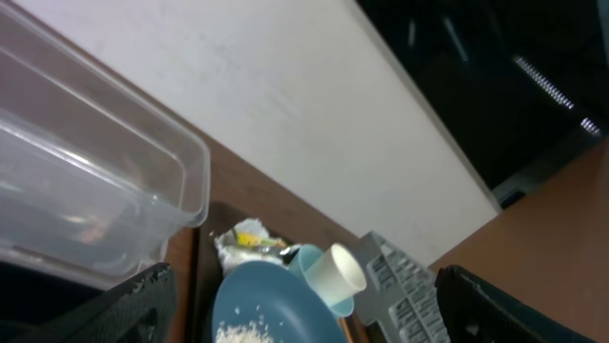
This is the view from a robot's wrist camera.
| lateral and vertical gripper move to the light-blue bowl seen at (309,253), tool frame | 0.5 cm to the right and 25.8 cm down. |
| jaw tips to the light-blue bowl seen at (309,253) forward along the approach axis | 31.2 cm. |
